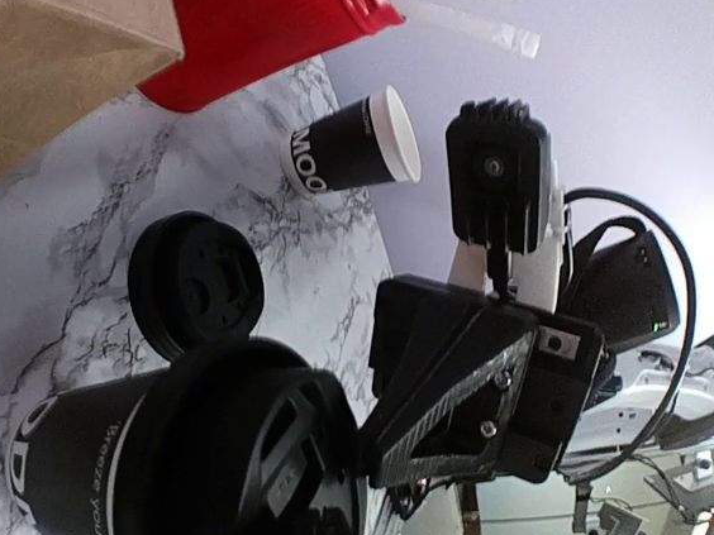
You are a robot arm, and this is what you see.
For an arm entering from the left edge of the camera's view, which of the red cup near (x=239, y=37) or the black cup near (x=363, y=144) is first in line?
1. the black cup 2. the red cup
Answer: 2.
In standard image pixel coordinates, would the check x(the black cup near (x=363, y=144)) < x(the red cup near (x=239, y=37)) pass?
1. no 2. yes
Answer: 1.
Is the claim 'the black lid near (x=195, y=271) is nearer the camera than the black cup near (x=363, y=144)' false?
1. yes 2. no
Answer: 2.
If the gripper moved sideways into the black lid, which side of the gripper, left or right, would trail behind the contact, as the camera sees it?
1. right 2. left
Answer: 1.
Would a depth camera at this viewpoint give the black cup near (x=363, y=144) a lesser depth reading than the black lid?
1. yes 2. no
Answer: 2.
